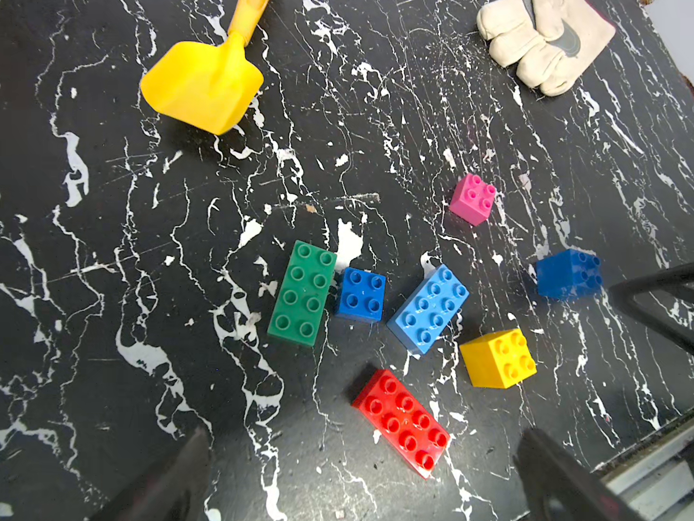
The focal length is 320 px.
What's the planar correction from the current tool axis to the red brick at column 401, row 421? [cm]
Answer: In the gripper's frame, pointing the fingers straight at the red brick at column 401, row 421 calls for a shift of 2.4 cm to the right and 9.5 cm down.
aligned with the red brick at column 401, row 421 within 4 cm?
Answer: no
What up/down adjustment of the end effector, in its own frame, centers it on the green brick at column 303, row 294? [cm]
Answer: The TCP, moving up or down in the gripper's frame to center on the green brick at column 303, row 294, needs to go 2.5 cm down.
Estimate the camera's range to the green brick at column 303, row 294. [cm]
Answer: That's 21.5 cm.
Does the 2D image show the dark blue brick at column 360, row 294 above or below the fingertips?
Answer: In the 2D image, the dark blue brick at column 360, row 294 is above the fingertips.
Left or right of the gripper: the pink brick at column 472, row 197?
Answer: Easy: right.
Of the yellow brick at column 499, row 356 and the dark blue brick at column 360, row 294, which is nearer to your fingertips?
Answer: It would be the dark blue brick.
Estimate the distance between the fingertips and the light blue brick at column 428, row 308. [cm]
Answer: Close to 15.2 cm.
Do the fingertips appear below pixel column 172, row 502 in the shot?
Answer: No.
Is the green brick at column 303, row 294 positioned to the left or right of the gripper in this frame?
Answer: Should be left.
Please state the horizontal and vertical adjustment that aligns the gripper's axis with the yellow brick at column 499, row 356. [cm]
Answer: The sideways and vertical offset from the gripper's axis to the yellow brick at column 499, row 356 is 9.6 cm to the right and 6.9 cm down.
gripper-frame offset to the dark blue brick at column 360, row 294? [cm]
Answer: Move the gripper 0.4 cm to the left, 3.1 cm down and 13.3 cm forward.
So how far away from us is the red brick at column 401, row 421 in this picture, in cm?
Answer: Close to 21.2 cm.
